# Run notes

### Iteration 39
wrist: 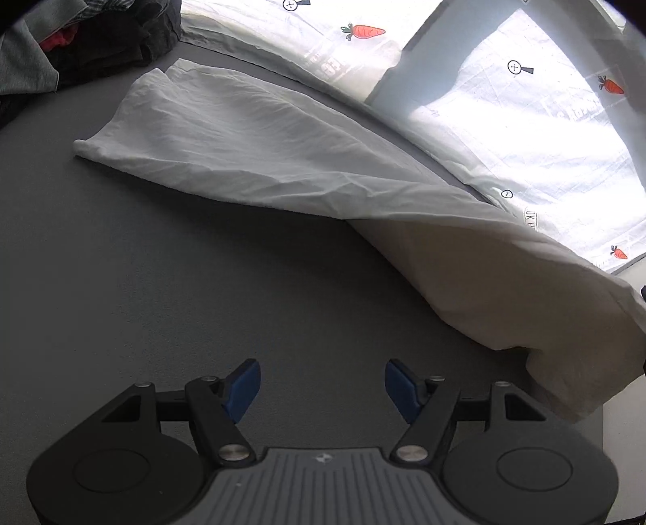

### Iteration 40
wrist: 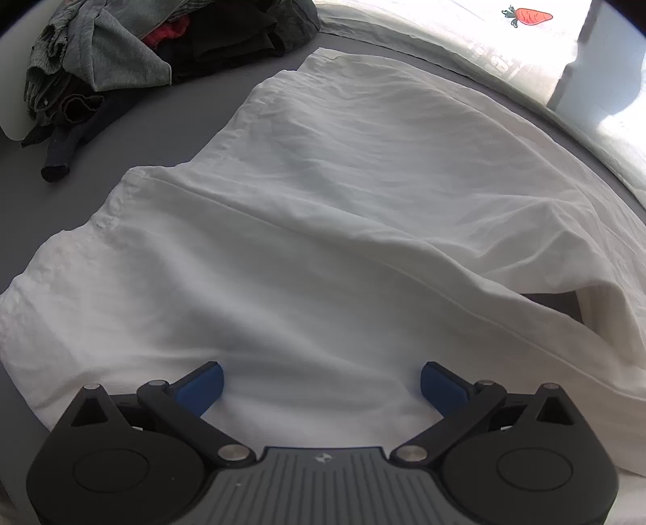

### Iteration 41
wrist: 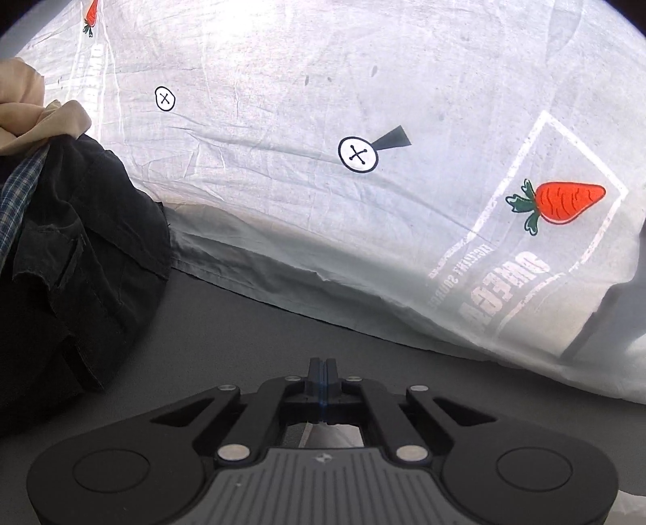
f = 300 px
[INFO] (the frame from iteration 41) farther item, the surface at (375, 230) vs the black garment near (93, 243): The surface at (375, 230)
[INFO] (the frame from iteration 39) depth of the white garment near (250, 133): 290 millimeters
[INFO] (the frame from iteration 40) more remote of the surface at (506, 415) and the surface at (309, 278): The surface at (309, 278)
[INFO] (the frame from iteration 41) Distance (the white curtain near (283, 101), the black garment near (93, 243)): 179 millimeters
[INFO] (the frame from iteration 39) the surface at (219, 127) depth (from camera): 279 millimeters
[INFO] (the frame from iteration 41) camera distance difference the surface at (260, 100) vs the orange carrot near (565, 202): 42 millimeters
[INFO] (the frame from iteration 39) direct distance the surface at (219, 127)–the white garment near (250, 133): 36 millimeters
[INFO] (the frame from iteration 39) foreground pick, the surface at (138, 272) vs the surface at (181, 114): The surface at (138, 272)
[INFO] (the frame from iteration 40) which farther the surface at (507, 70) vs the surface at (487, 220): The surface at (507, 70)
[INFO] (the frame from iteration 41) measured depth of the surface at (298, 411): 94 millimeters
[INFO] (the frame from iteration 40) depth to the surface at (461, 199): 186 millimeters
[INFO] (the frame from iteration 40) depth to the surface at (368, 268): 151 millimeters
